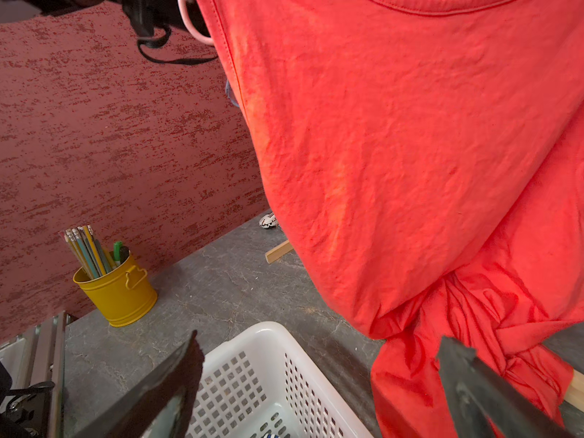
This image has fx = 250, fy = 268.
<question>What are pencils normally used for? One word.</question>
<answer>Writing</answer>
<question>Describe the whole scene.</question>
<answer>A large piece of red fabric, which looks like a garment, hangs in front of the camera and trails down onto a grey surface. Below it is a white plastic basket with holes in its sides, and to the left a yellow bucket holds pencils. A mottled reddish wall stands behind, and dark gripper fingers show at the bottom edge.</answer>
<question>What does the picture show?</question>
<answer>It shows red cloth hanging over a grey surface, near a white plastic basket and a yellow bucket of pencils.</answer>
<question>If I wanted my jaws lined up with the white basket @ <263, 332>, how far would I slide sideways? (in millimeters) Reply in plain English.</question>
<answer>Should be 69 mm left.</answer>
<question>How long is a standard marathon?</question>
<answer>About 42.2 kilometres</answer>
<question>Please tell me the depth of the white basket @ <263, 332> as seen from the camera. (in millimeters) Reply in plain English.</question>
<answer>It's roughly 306 mm from the lens.</answer>
